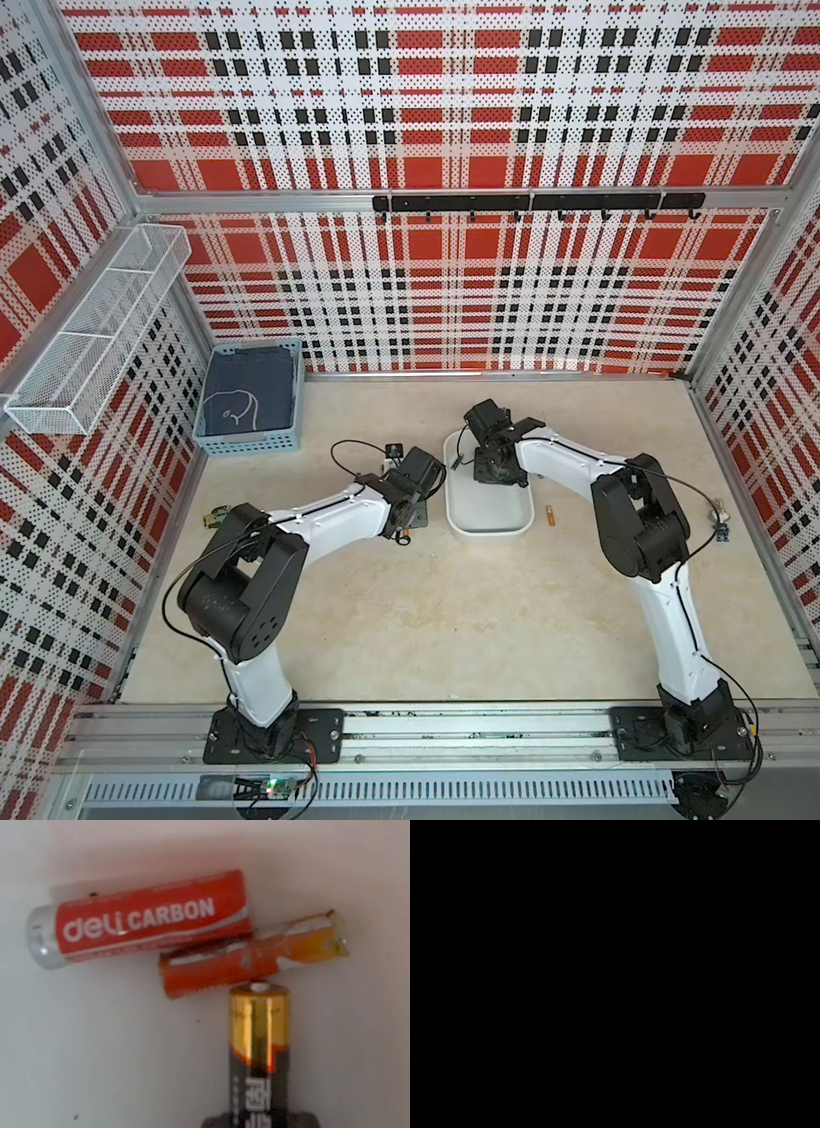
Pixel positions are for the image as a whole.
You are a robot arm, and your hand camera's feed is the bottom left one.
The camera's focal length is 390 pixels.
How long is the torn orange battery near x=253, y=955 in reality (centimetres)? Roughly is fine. 4 cm.
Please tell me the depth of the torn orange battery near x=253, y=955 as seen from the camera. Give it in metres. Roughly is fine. 0.09 m.
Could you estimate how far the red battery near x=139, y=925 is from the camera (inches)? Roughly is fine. 3 in.
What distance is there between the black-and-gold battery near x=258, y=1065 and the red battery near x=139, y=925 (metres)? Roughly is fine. 0.04 m.
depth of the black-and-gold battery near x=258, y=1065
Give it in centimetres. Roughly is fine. 9 cm.
